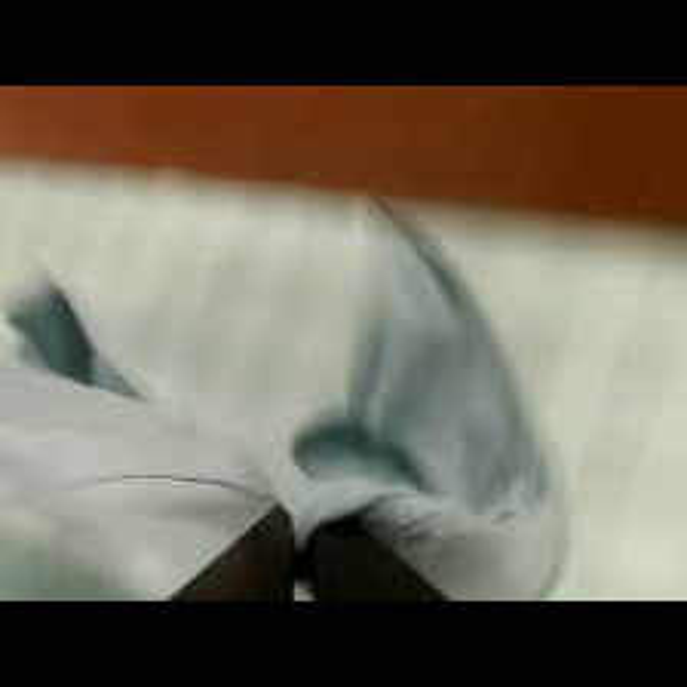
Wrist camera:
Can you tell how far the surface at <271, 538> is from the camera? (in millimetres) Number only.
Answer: 163
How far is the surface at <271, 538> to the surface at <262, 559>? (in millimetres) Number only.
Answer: 13
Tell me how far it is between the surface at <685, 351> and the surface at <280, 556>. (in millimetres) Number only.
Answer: 394
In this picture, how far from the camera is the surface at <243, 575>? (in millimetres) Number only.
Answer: 141
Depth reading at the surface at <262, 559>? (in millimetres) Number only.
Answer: 150
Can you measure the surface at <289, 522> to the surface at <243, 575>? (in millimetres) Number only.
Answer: 37
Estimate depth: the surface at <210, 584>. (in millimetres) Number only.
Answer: 137
